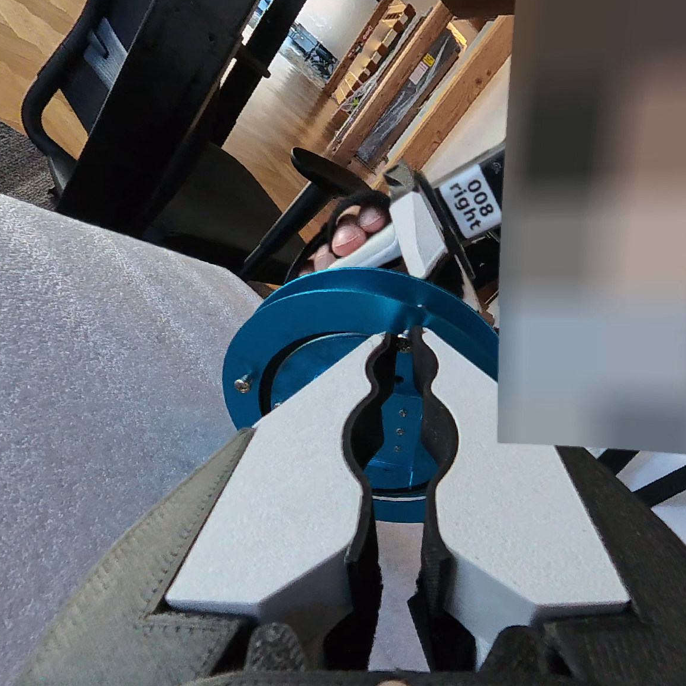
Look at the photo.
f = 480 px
I need the actual distance from pixel [429, 301] to pixel [74, 545], not the on-screen one.
Approx. 5.2 inches.

I need the actual distance from pixel [139, 126] to pixel [36, 259], not the on-screen one.
Approx. 14.4 inches.

I need the actual distance from pixel [471, 56] to pixel [358, 649], not the on-screen one.
Approx. 143.1 inches.

does pixel [74, 545] sit further than 5 inches away from the lens
Yes.

